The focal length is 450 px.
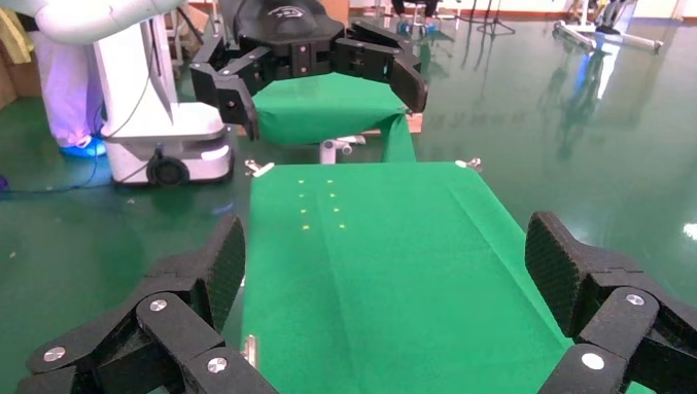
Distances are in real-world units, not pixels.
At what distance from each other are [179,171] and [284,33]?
1883 millimetres

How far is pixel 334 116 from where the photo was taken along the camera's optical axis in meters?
1.516

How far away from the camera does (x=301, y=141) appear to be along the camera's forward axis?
5.069ft

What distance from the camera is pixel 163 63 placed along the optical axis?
1.959 meters

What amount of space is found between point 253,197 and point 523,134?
7.069 ft

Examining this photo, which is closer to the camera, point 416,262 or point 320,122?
point 416,262

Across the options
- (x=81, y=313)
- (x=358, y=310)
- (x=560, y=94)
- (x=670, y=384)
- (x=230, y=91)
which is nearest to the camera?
(x=670, y=384)

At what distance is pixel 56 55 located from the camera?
2.009m

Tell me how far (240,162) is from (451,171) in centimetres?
136.0

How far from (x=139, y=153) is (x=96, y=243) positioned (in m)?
0.464

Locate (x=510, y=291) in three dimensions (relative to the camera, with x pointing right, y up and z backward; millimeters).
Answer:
(282, -165, -775)

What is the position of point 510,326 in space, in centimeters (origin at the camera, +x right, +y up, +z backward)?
(25.7, -20.7, -70.6)

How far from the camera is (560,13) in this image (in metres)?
5.124

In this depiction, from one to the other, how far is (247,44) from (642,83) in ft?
13.055

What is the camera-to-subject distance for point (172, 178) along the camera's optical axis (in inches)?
81.32

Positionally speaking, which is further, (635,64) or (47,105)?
(635,64)

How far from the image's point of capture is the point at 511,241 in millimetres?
897

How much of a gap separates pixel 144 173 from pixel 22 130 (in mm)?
1086

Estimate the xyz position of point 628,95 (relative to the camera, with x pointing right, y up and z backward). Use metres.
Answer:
(2.060, 0.750, -3.240)

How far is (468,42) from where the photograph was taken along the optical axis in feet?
14.488

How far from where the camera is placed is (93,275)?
5.160ft

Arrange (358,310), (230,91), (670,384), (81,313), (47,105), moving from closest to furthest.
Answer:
1. (670,384)
2. (230,91)
3. (358,310)
4. (81,313)
5. (47,105)

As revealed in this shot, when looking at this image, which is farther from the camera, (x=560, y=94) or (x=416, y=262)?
(x=560, y=94)
